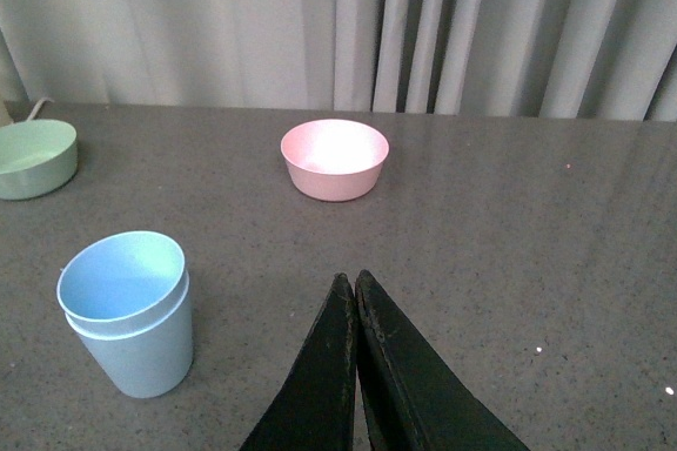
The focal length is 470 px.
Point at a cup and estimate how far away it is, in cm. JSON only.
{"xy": [123, 297], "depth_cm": 34.3}
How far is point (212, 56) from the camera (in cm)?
69.6
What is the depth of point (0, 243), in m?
0.458
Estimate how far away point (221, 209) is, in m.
0.504
